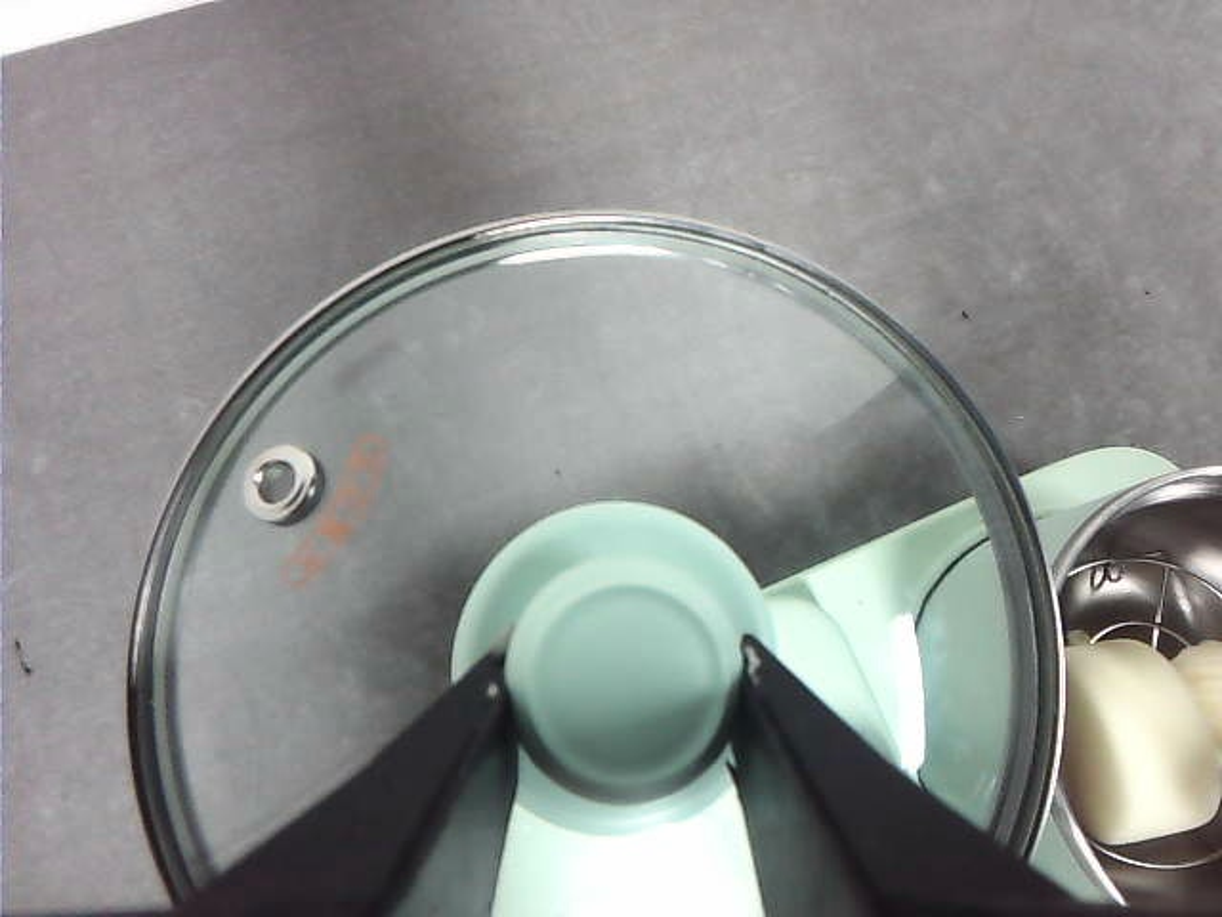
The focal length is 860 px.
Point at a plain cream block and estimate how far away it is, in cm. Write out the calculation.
Location: (1142, 774)
Endpoints: (1142, 644), (1142, 839)
Apparent size = 839 − 644 = 195 px
True size ≈ 6.1 cm
Depth = focal length × true size ÷ apparent size = 860 × 6.1 ÷ 195 = 26.9 cm
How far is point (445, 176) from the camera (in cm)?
43.3
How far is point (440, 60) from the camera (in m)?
0.448
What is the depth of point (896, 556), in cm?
35.4
